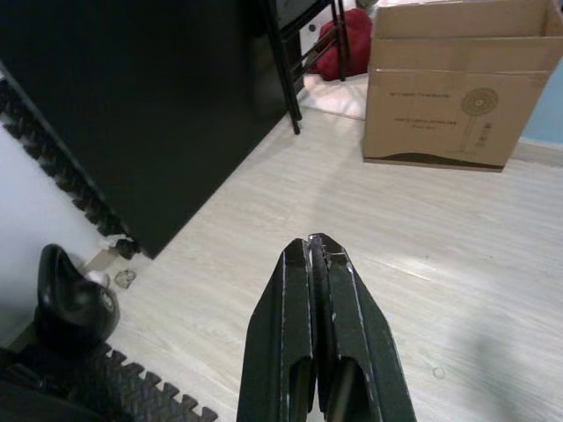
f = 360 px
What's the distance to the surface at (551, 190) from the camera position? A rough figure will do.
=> 996 mm.
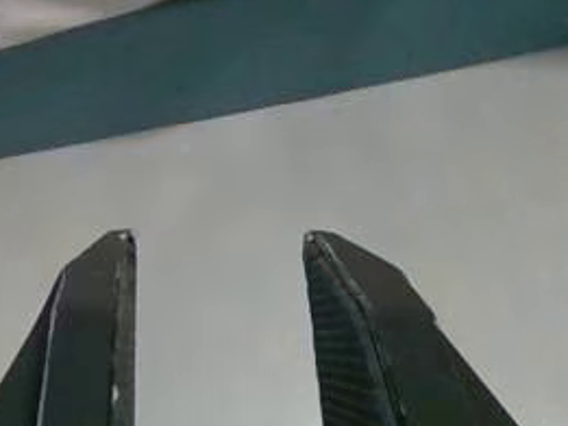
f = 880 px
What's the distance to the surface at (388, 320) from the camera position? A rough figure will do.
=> 90 mm.
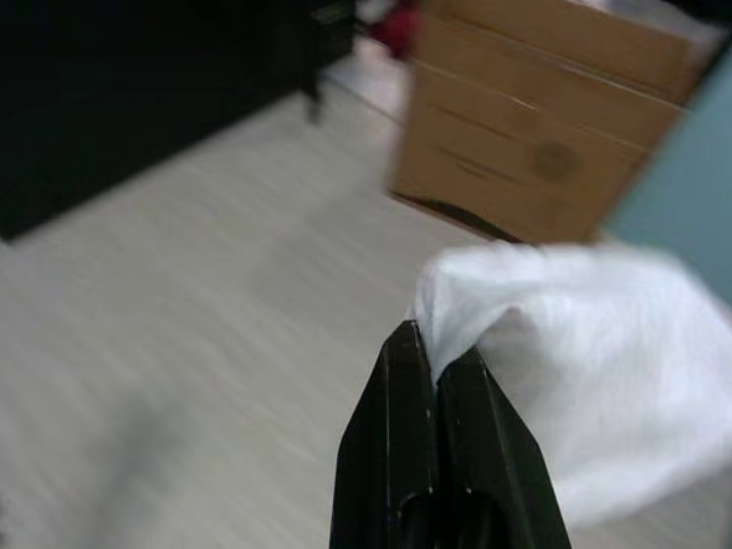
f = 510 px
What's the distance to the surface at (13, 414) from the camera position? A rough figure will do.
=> 798 mm.
